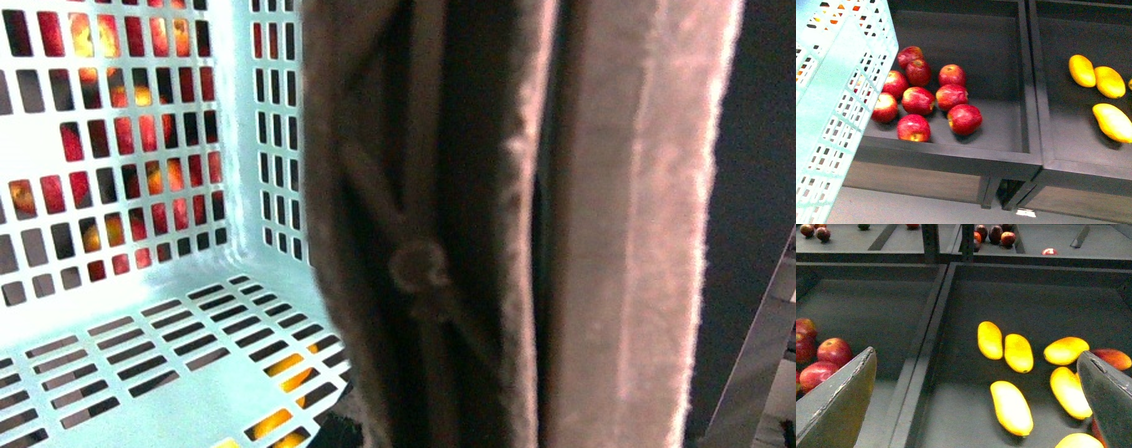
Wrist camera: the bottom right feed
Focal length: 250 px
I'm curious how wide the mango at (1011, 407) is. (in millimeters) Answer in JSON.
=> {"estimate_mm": 65}
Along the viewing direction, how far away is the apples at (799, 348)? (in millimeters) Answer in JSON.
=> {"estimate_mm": 595}
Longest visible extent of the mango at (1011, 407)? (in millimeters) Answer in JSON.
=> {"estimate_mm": 105}
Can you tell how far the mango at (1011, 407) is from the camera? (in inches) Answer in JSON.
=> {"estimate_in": 18.2}
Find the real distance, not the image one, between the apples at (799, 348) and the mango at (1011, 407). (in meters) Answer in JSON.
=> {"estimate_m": 0.514}
